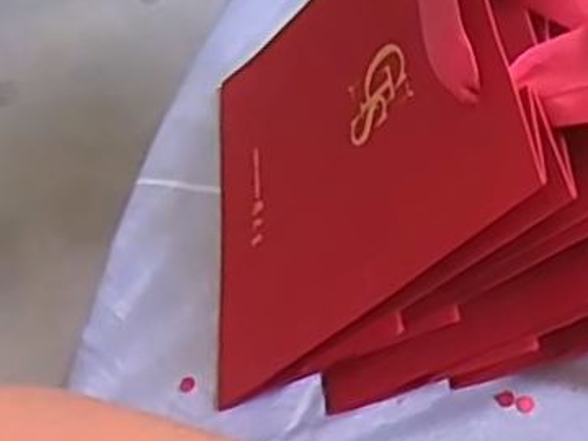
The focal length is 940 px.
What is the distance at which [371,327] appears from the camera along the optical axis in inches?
10.37

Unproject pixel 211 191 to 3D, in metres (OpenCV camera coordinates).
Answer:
(-0.030, -0.011, 0.352)

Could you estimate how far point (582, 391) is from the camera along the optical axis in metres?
0.29

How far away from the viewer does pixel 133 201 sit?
0.36m

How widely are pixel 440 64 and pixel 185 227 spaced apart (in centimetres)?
12.8

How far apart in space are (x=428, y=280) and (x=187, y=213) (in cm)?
12.7

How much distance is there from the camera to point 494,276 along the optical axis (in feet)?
0.83

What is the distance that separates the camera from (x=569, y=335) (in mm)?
281

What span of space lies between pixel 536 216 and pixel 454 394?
9.0 centimetres

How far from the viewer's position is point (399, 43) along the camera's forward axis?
0.28 metres

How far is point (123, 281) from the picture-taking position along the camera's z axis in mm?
335

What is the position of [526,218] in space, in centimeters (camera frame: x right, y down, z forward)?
(5.6, -0.1, 22.4)

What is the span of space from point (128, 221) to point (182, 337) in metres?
0.06

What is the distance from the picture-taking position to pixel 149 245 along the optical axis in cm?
34.3

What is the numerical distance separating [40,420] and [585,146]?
150mm

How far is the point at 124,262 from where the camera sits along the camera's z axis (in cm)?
34.0

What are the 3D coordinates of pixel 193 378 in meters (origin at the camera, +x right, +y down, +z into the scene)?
(-0.031, 0.049, 0.308)
